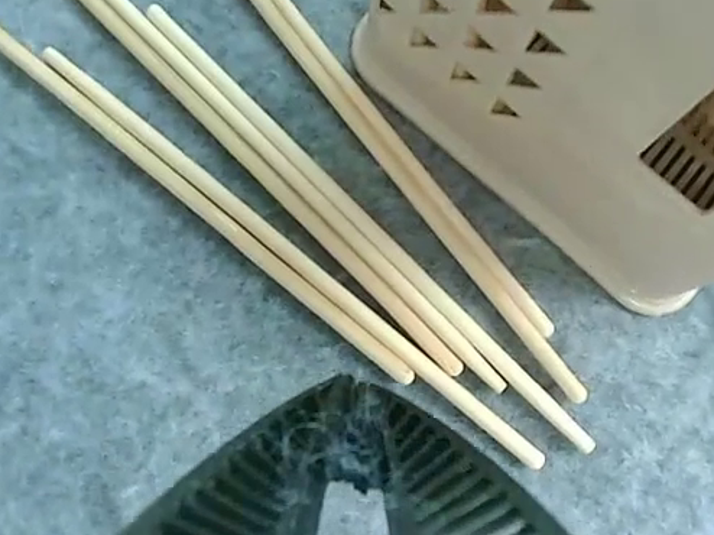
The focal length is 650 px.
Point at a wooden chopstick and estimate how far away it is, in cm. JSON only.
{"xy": [386, 246], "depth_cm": 20.1}
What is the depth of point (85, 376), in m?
0.178
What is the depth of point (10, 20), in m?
0.205
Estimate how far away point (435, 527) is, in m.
0.090
